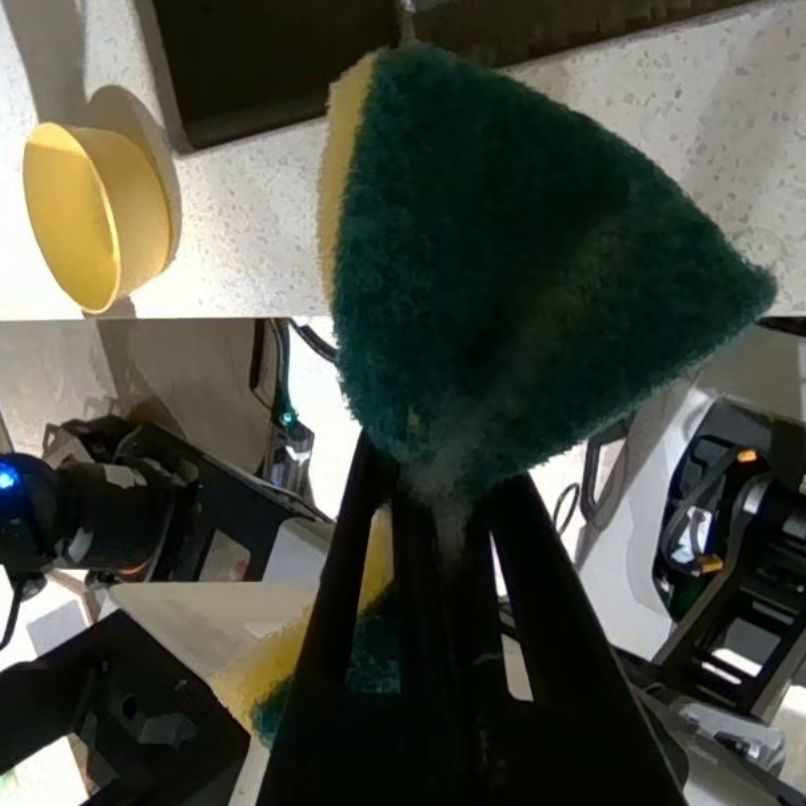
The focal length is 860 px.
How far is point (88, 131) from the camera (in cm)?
53.6
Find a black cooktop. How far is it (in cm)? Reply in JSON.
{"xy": [250, 47], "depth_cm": 55.2}
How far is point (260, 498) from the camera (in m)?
0.642
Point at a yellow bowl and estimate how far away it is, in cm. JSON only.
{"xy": [84, 240], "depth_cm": 58.8}
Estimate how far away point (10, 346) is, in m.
3.116
